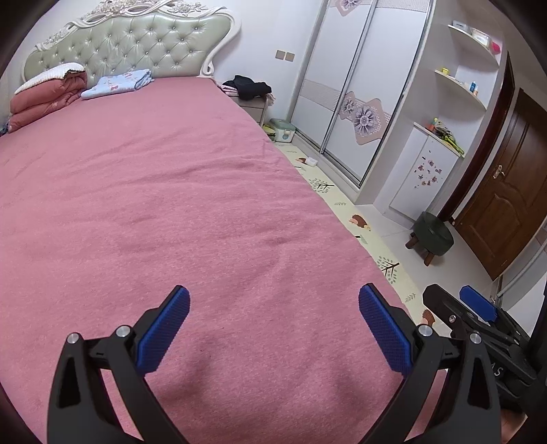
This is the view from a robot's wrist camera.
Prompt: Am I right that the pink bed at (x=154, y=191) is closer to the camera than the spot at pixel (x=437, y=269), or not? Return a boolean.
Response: True

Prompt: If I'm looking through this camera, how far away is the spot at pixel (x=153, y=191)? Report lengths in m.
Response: I'd say 0.269 m.

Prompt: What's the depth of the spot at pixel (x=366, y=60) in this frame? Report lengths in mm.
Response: Roughly 1050 mm.

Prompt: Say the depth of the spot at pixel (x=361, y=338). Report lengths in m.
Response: Roughly 0.181 m from the viewpoint.

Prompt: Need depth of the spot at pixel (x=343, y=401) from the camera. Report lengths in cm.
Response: I'd estimate 12.8 cm.

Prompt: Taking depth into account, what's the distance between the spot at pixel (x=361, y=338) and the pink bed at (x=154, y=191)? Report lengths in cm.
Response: About 32.6 cm, straight-line.

